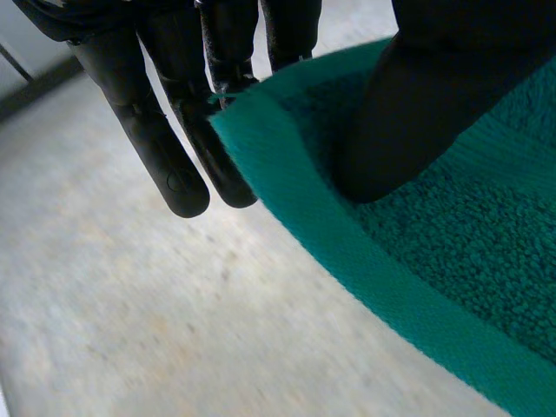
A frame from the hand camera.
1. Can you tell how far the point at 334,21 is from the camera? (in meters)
1.017 metres
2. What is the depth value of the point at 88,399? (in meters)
0.541 metres
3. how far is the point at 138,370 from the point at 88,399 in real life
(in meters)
0.089 metres
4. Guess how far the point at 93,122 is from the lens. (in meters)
1.005 metres
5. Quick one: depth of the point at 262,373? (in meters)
0.504 metres
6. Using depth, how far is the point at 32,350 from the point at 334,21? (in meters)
1.105 metres
